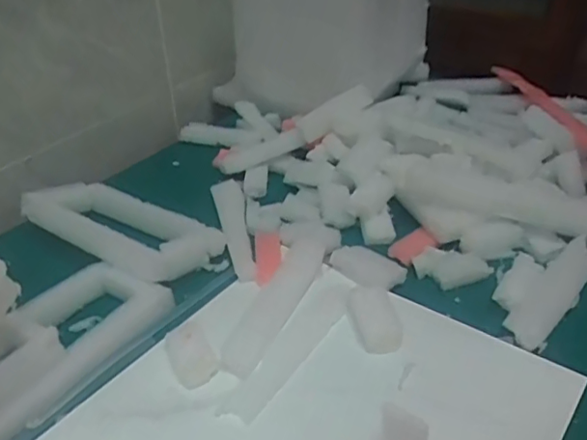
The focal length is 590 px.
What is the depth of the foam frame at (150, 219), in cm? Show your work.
Endpoints: (24, 193), (207, 264)
True span ≈ 20.3 cm
Span in the image = √((207 − 24)² + (264 − 193)²) = 196 px
Distance from the camera = focal length × true span / span in the image = 590 × 20.3 / 196 = 61.1 cm
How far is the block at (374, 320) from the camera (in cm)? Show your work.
Endpoints: (359, 286), (388, 352)
True span ≈ 6.1 cm
Span in the image = √((388 − 359)² + (352 − 286)²) = 72 px
Distance from the camera = focal length × true span / span in the image = 590 × 6.1 / 72 = 50.0 cm
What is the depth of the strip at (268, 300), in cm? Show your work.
Endpoints: (317, 240), (227, 371)
True span ≈ 14.0 cm
Span in the image = √((317 − 227)² + (371 − 240)²) = 159 px
Distance from the camera = focal length × true span / span in the image = 590 × 14.0 / 159 = 51.9 cm
